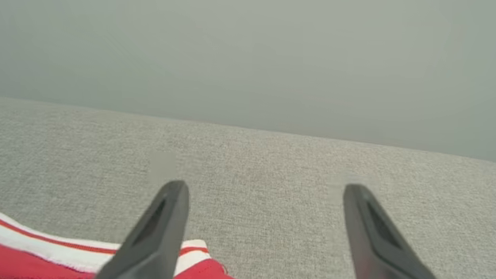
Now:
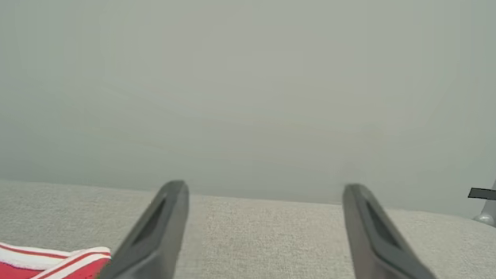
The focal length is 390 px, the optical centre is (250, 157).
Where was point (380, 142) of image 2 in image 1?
[414, 80]
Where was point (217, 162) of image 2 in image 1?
[233, 95]
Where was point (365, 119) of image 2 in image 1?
[400, 53]
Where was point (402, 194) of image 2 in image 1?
[432, 140]
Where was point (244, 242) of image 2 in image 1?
[262, 174]
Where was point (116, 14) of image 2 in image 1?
out of view
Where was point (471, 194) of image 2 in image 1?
out of view
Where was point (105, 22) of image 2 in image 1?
out of view
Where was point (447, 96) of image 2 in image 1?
out of view
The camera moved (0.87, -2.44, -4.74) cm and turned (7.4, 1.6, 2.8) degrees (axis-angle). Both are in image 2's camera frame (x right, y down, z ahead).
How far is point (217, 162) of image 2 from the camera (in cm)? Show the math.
In image 1: (233, 95)
Lens distortion: small
Without the rotation = (233, 95) rotated by (-7.4, -1.6, -2.8) degrees = (221, 147)
Parallax in y = 147 - 162 = -15 px
Pixels from centre = 147 - 157 = -10 px
Depth = (focal length * move down - pixels from centre * move ahead) / parallax = (390 * (-2.44) - (-10) * (-4.74)) / (-15) = (-951.6 - 47.4) / (-15) = -999 / (-15) = 66.6 cm
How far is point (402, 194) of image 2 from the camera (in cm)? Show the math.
In image 1: (432, 140)
Lens distortion: small
Without the rotation = (432, 140) rotated by (-7.4, -1.6, -2.8) degrees = (419, 182)
Parallax in x = 419 - 402 = 17 px
Pixels from centre = 419 - 250 = 169 px
Depth = (focal length * move right - pixels from centre * move ahead) / parallax = (390 * 0.87 - 169 * (-4.74)) / 17 = (339.3 - (-801.06)) / 17 = 1140.36 / 17 = 67.1 cm
